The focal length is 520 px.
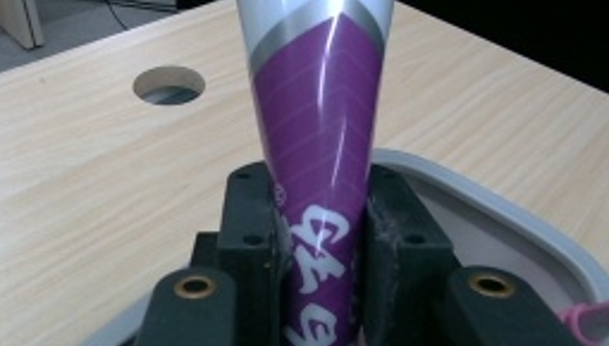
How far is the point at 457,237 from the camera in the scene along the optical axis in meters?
0.142

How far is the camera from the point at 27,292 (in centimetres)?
22.4

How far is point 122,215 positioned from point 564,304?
0.208m

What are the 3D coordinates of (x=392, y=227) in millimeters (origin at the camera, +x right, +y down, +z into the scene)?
(14, 9, 83)

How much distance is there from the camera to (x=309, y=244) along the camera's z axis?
88 mm

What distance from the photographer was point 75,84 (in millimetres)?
345

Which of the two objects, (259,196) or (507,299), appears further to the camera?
(259,196)

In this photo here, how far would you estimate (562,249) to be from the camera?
12.5 cm

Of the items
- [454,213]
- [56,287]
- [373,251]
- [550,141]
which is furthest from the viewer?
[550,141]

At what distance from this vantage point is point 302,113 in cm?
8.8

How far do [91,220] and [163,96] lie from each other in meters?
0.140

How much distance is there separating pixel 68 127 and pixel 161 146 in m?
0.061

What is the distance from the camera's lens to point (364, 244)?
0.092m

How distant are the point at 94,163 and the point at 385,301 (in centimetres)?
25.1

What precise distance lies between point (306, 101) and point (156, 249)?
18.5 centimetres

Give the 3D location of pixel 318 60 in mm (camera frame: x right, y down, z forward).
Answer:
(2, -19, 88)

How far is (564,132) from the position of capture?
0.363 m

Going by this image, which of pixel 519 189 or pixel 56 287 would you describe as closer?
pixel 56 287

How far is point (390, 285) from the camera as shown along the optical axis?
7.8 centimetres

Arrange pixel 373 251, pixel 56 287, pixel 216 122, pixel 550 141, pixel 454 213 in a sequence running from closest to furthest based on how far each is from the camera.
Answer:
pixel 373 251
pixel 454 213
pixel 56 287
pixel 216 122
pixel 550 141

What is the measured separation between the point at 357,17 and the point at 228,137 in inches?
9.45

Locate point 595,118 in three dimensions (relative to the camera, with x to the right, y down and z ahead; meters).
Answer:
(0.206, -0.039, 0.380)
